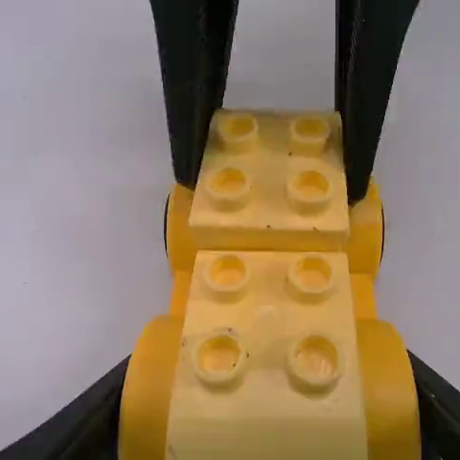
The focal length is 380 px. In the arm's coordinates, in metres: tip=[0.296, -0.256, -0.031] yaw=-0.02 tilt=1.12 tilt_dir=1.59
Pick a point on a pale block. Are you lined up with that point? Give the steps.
Pale block: pixel (268, 182)
Spot straight below the gripper: (268, 369)
Offset right in the picture ≈ 0.002 m
Offset up in the picture ≈ 0.025 m
Picture right, in the arm's axes = (cos(yaw), sin(yaw)) = (cos(-0.02), sin(-0.02)) = (1.000, -0.020)
Picture up, in the arm's axes = (-sin(yaw), cos(yaw)) = (0.020, 1.000)
Move = offset right * picture right + offset up * picture up = 0.002 * (1.000, -0.020) + 0.025 * (0.020, 1.000) = (0.003, 0.025) m
New position = tip + move = (0.296, -0.256) + (0.003, 0.025) = (0.299, -0.231) m
Length of the move = sqrt(0.003^2 + 0.025^2) = 0.025 m
Lined up (within 0.02 m)? 0.025 >= 0.02, so no
